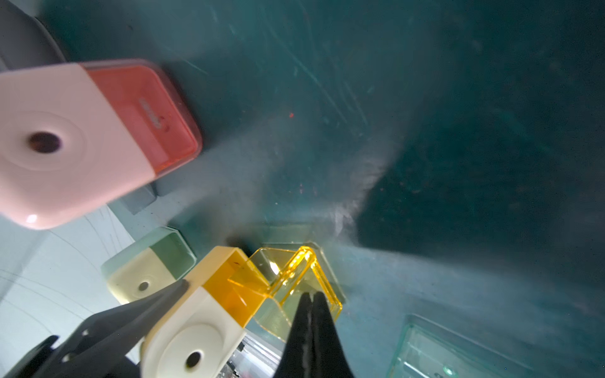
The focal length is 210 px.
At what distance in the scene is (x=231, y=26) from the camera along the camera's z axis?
0.09m

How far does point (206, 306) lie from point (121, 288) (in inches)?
6.27

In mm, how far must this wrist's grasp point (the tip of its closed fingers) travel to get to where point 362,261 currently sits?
33

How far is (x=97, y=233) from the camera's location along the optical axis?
1.863 feet

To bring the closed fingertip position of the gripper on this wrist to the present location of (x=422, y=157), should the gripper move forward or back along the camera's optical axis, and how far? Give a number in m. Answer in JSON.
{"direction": "back", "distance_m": 0.027}

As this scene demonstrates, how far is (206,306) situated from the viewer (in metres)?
0.14

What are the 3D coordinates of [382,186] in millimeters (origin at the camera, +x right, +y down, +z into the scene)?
(28, 0, 80)

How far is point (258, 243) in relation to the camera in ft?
0.53

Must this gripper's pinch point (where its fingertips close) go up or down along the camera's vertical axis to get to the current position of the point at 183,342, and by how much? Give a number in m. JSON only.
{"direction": "down", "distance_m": 0.036}

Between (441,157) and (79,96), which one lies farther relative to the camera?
(79,96)

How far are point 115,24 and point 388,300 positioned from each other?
22.0cm

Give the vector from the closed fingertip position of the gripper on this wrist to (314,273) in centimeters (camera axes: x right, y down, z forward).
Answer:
(0.4, -0.2, 3.1)

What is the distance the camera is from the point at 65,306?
1.715ft

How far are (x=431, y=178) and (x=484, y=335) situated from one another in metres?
0.07

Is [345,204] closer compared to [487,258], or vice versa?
[487,258]

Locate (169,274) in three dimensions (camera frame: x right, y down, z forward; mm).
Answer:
(-168, 101, 257)

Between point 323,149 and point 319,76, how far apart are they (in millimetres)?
26

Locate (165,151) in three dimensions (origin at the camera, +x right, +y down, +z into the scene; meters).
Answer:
(-0.074, -0.017, 0.111)

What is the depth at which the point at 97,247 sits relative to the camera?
0.57 metres

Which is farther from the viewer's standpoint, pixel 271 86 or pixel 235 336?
pixel 235 336

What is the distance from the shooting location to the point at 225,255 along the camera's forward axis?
6.57 inches

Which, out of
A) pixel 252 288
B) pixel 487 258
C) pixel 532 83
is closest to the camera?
pixel 532 83

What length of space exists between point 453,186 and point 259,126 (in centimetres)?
8.2

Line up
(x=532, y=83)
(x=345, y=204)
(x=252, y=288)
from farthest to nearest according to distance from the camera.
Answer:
(x=252, y=288)
(x=345, y=204)
(x=532, y=83)

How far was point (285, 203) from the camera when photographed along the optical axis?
119 mm

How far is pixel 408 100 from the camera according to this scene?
2.47 inches

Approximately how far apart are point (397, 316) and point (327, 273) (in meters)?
0.04
